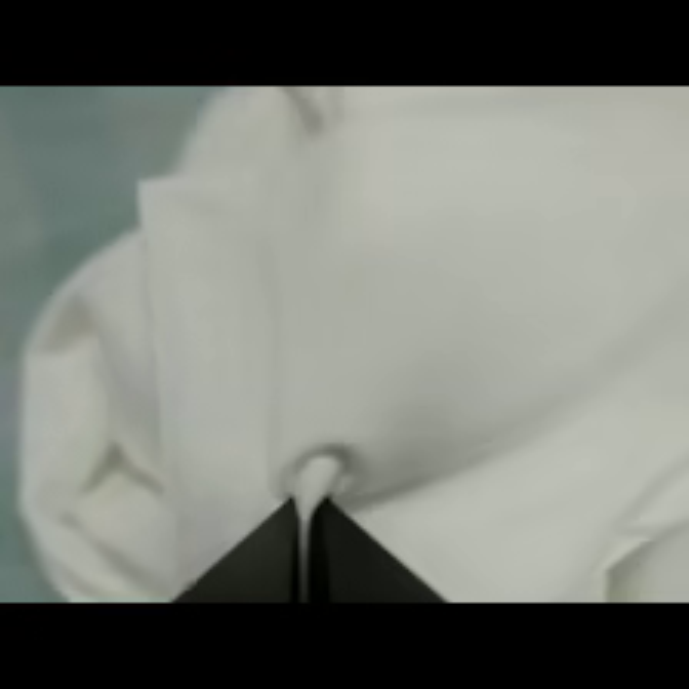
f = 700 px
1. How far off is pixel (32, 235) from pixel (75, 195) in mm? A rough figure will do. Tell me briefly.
I'd say 23 mm.
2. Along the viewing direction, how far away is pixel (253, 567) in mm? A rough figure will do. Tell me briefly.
Roughly 144 mm from the viewpoint.
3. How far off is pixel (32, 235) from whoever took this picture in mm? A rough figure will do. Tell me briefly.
Pixel (32, 235) sits about 268 mm away.
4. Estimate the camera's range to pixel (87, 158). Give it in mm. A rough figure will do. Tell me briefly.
It's about 261 mm away.
